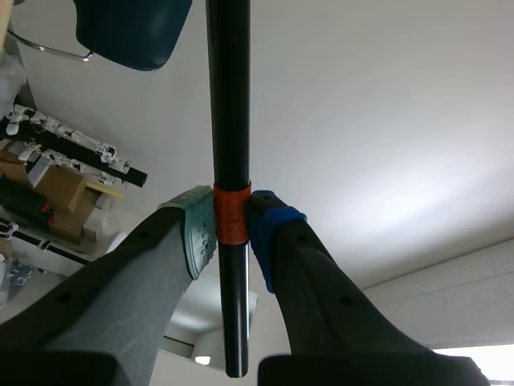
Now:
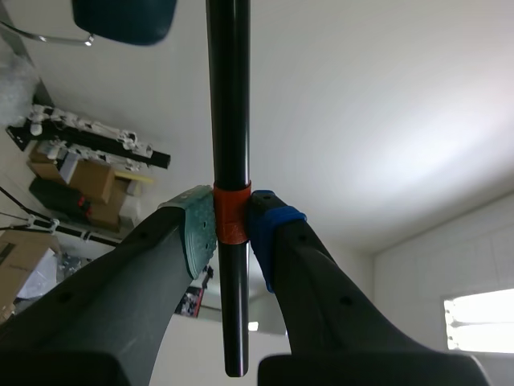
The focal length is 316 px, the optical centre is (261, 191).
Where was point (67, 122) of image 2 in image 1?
[46, 127]
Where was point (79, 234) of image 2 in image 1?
[38, 242]
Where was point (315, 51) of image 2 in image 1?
[301, 99]
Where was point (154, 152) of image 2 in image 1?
[131, 169]
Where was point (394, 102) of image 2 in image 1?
[368, 156]
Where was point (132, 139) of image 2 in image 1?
[111, 153]
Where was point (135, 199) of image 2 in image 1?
[102, 213]
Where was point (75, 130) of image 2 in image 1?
[54, 136]
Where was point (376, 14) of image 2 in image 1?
[359, 76]
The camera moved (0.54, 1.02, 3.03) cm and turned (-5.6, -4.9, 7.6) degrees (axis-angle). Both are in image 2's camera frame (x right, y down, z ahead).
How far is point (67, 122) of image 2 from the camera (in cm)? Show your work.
In image 1: (46, 127)
Lens distortion: small
Corrected for the turn = (46, 127) rotated by (5.6, 4.9, -7.6) degrees = (71, 125)
Disparity in x = 71 - 67 = 4 px, too small to triangulate
Depth by eye ~ 156.8 cm
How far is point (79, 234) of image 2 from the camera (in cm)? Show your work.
In image 1: (38, 242)
Lens distortion: small
Corrected for the turn = (38, 242) rotated by (5.6, 4.9, -7.6) degrees = (85, 234)
Disparity in x = 85 - 79 = 6 px, too small to triangulate
Depth by eye ~ 141.7 cm
